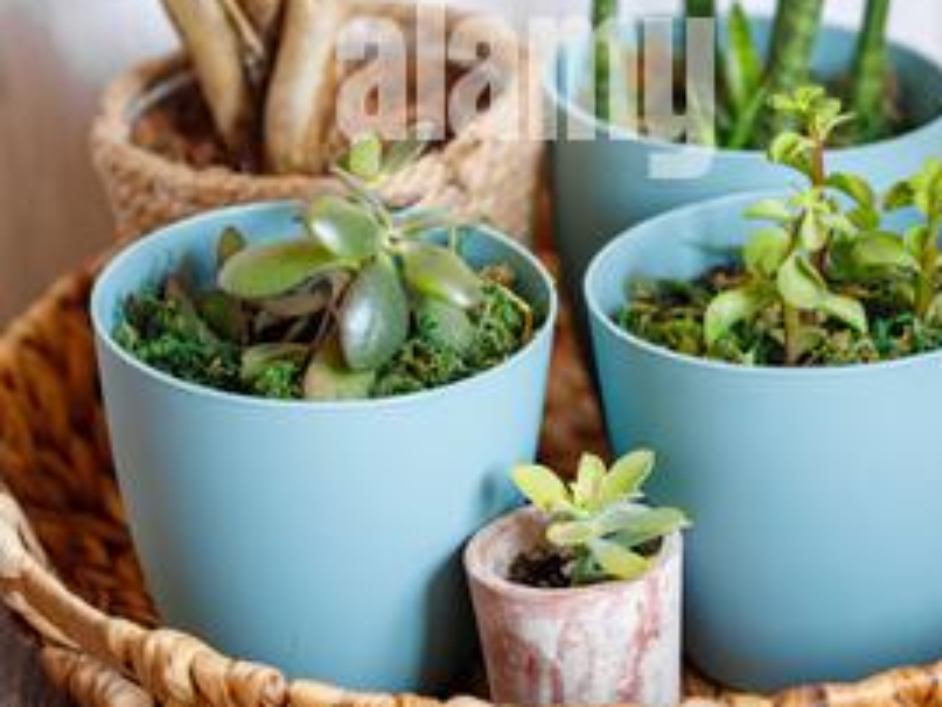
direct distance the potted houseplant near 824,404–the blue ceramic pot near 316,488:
14 centimetres.
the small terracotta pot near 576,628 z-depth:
80 centimetres.
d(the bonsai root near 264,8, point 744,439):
24 centimetres.
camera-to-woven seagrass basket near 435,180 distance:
93 centimetres.
